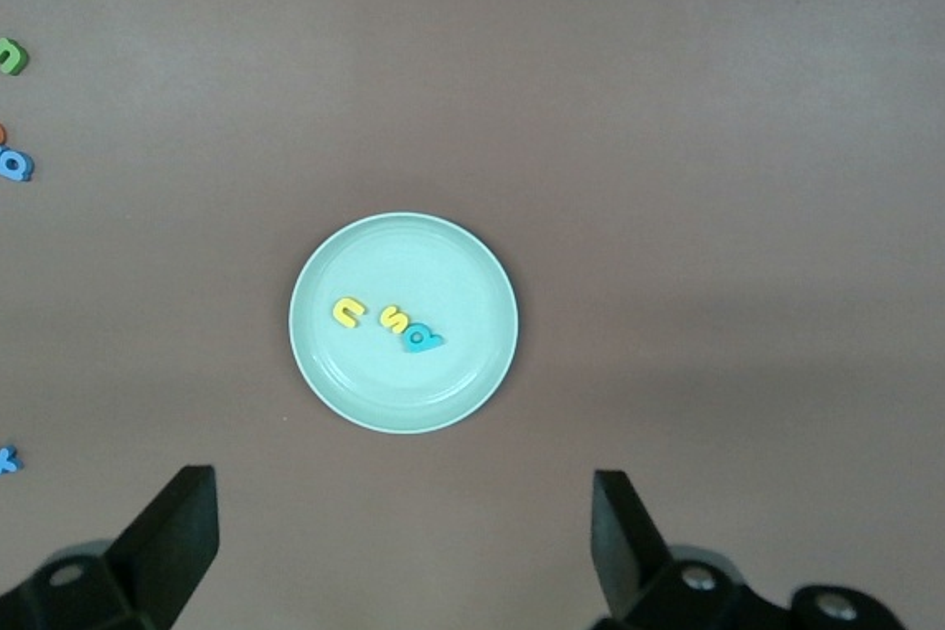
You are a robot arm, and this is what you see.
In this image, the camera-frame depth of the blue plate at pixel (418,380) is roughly 58.3 centimetres.
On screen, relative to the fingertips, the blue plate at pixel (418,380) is higher.
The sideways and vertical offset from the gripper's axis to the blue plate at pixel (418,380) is 1.7 centimetres left and 10.5 centimetres down.
